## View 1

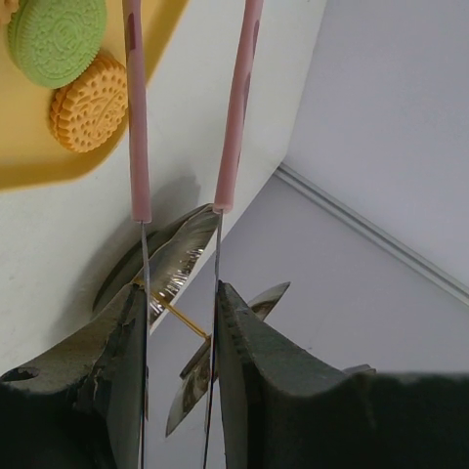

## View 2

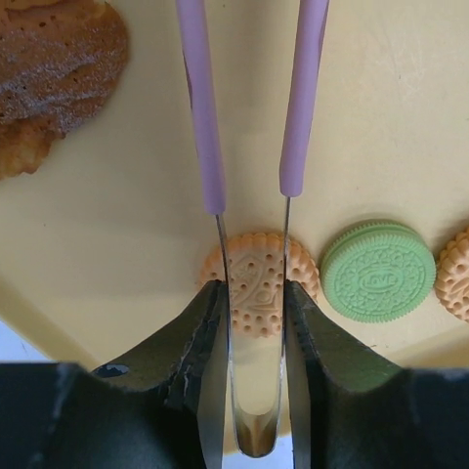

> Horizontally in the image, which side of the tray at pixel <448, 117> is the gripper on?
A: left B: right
A: left
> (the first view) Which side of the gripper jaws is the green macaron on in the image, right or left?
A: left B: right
A: left
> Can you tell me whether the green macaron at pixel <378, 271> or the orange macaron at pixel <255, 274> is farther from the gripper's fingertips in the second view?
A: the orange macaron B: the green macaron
B: the green macaron
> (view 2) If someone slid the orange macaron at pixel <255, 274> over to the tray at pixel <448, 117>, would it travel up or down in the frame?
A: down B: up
B: up
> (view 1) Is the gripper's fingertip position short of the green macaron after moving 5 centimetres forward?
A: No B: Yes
B: Yes
